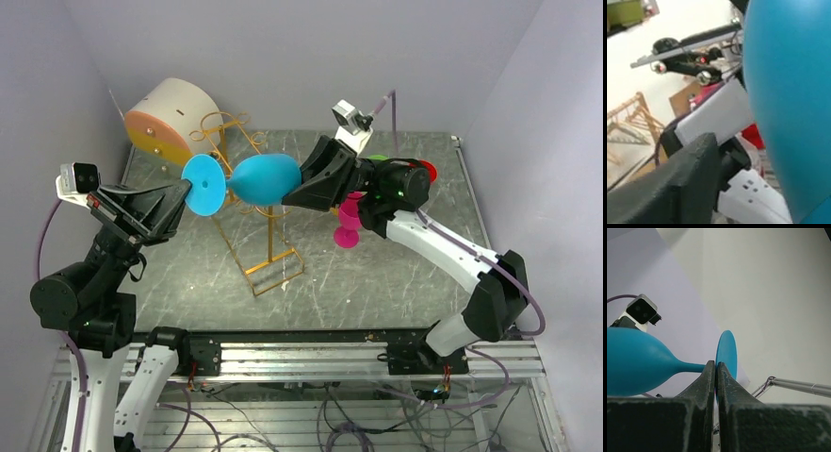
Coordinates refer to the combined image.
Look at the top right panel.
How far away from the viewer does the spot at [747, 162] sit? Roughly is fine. Around 62 centimeters.
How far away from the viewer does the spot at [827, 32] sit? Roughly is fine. Around 12 centimeters.
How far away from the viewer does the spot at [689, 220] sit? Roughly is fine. Around 12 centimeters.
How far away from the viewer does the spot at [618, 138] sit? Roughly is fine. Around 267 centimeters.
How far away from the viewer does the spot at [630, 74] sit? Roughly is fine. Around 288 centimeters.
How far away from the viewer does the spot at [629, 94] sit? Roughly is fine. Around 287 centimeters.
